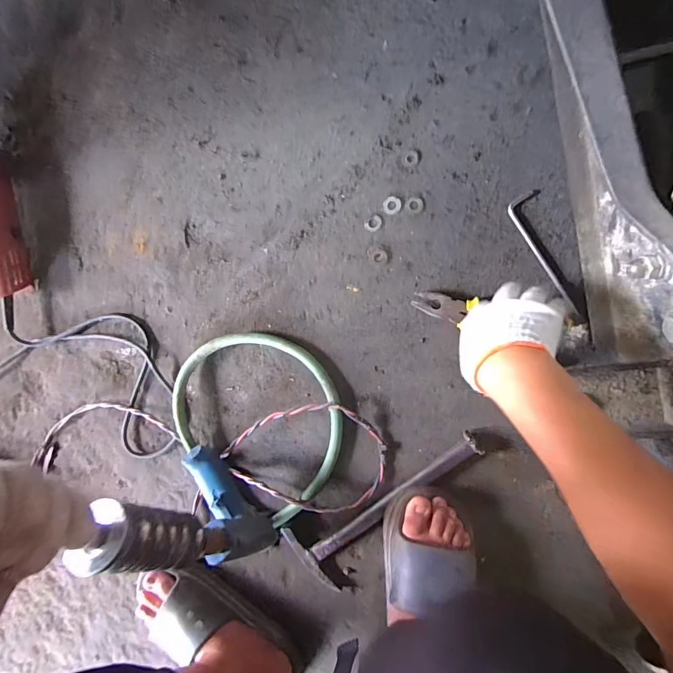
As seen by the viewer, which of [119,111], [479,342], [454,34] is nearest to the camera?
[479,342]

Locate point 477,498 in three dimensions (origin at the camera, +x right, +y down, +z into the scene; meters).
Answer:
(0.192, 0.222, 0.555)

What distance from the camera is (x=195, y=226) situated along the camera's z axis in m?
0.584

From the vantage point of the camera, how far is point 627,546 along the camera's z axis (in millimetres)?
296

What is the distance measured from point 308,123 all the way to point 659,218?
16.45 inches

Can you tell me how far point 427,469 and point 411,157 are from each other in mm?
418

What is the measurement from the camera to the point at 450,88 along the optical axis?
52.0cm

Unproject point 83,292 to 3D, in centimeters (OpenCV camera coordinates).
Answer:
(-38.6, -6.7, 62.0)

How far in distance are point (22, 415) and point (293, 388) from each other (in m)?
0.463

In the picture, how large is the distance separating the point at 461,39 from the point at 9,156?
65.5 centimetres

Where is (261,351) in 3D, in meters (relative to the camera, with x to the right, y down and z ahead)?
(-0.109, 0.022, 0.591)

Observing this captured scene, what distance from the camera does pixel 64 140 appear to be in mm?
600

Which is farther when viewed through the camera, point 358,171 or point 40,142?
point 40,142

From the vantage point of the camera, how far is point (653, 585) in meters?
0.283

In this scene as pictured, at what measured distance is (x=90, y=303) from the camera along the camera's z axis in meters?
0.621

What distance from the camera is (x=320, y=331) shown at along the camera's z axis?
57.7 centimetres

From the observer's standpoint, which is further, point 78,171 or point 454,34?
point 78,171

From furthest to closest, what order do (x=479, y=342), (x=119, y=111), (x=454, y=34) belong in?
(x=119, y=111), (x=454, y=34), (x=479, y=342)

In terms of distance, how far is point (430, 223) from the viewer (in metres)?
0.539

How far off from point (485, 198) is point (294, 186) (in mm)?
257

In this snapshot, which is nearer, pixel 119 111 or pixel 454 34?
pixel 454 34

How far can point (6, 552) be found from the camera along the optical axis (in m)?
0.208

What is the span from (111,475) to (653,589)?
685 millimetres
